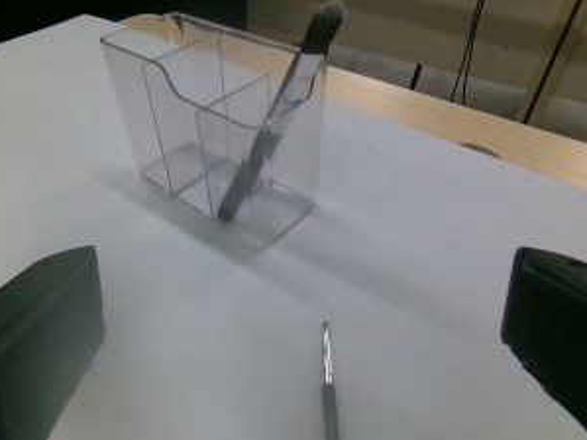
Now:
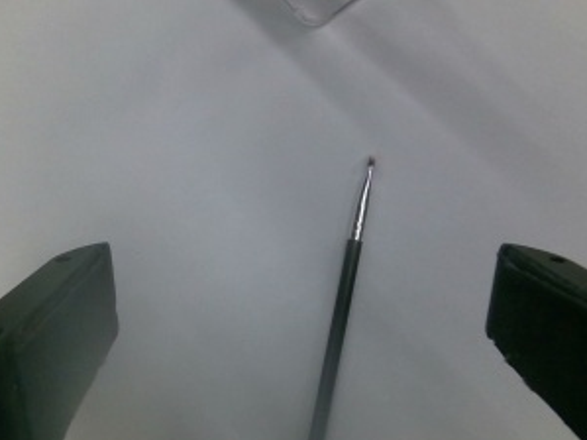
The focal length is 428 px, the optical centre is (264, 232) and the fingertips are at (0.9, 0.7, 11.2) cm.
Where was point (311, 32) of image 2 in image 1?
[261, 253]
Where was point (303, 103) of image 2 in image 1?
[263, 295]
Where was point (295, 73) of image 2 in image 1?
[254, 278]
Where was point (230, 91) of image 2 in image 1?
[206, 296]
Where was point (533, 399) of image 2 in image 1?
out of view
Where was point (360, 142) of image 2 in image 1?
[312, 313]
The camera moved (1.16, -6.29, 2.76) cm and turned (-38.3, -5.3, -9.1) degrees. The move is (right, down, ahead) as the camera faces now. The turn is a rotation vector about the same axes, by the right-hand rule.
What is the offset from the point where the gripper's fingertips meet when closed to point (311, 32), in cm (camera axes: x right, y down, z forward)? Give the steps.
Same point in image 1: (261, 253)
Lens distortion: small
Without the rotation = (261, 253) rotated by (38.3, 5.3, 9.1) degrees = (329, -70)
Parallax in y = -70 - 32 = -102 px
Pixels from centre = -70 - 232 = -302 px
Depth = (focal length * move down - pixels from centre * move ahead) / parallax = (428 * (-6.29) - (-302) * 2.76) / (-102) = (-2692.12 - (-833.52)) / (-102) = -1858.6 / (-102) = 18.2 cm
Right of the camera = (x - centre x) * depth / focal length = (311 - 264) * 18.2 / 428 = 2.0 cm
Down from the camera = (y - centre y) * depth / focal length = (32 - 232) * 18.2 / 428 = -8.5 cm
From the fingertips = (right, down, depth) - fingertips = (2.0, -8.5, 18.2) - (0.9, 0.7, 11.2) = (1.1, -9.2, 7.0) cm
Would the fingertips close on that exact spot? no
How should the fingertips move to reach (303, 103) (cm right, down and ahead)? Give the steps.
Same point in image 1: (263, 295)
Lens distortion: small
Without the rotation = (263, 295) rotated by (38.3, 5.3, 9.1) degrees = (321, -11)
Parallax in y = -11 - 103 = -114 px
Pixels from centre = -11 - 232 = -243 px
Depth = (focal length * move down - pixels from centre * move ahead) / parallax = (428 * (-6.29) - (-243) * 2.76) / (-114) = (-2692.12 - (-670.68)) / (-114) = -2021.44 / (-114) = 17.7 cm
Right of the camera = (x - centre x) * depth / focal length = (303 - 264) * 17.7 / 428 = 1.6 cm
Down from the camera = (y - centre y) * depth / focal length = (103 - 232) * 17.7 / 428 = -5.3 cm
From the fingertips = (right, down, depth) - fingertips = (1.6, -5.3, 17.7) - (0.9, 0.7, 11.2) = (0.7, -6.0, 6.5) cm
Would the fingertips close on that exact spot? no
